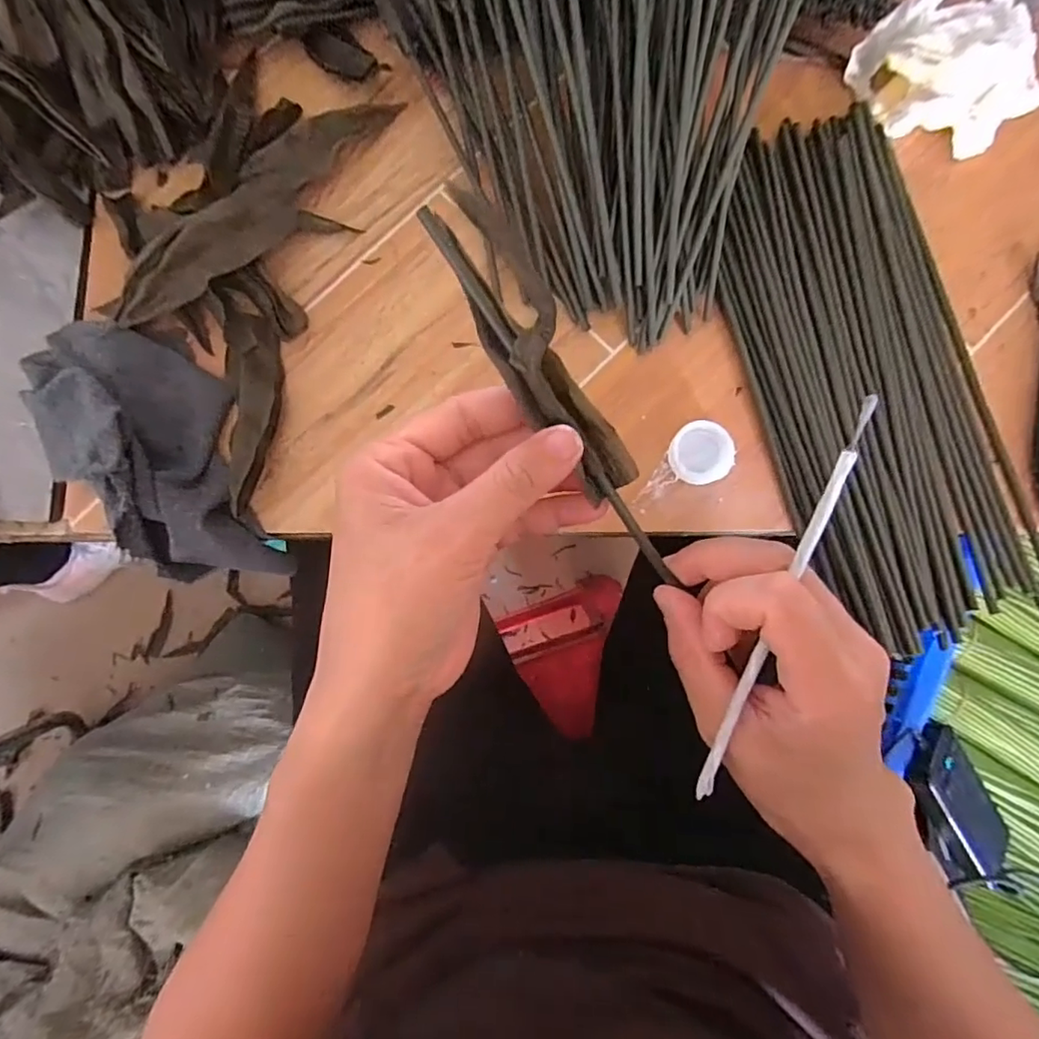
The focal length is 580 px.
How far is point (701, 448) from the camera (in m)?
0.305
